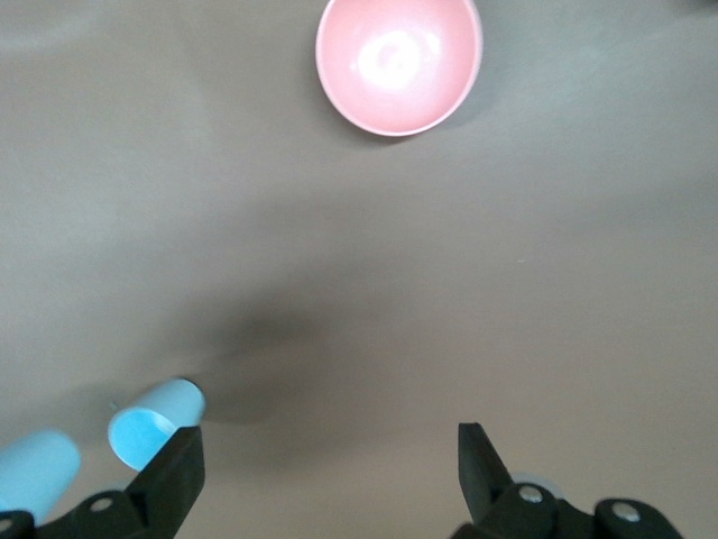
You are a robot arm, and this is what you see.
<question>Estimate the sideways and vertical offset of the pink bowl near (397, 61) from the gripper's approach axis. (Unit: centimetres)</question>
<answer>4.6 cm right; 22.3 cm up</answer>
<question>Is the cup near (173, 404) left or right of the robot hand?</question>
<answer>left</answer>
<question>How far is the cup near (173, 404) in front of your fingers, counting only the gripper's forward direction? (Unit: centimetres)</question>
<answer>28.1 cm</answer>
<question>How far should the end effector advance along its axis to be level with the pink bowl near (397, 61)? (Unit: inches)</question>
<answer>10.1 in</answer>
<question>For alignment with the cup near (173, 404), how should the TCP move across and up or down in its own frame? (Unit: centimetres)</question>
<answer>18.5 cm left; 11.4 cm down</answer>
